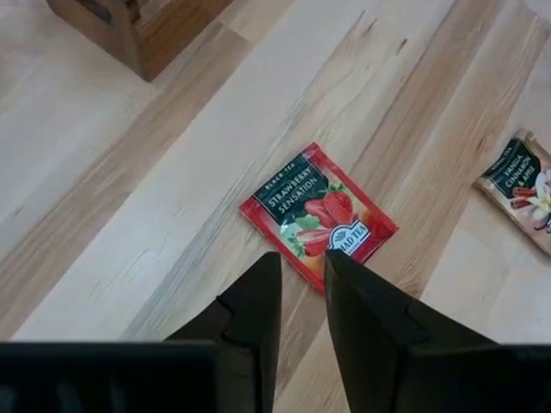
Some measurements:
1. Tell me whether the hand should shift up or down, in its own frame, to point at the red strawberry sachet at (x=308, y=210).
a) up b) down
b
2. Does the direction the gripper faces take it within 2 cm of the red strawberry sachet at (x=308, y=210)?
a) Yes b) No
b
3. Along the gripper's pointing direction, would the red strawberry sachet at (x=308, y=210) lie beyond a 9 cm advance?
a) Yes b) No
a
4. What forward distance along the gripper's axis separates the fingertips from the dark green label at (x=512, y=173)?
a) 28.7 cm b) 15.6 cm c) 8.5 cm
b
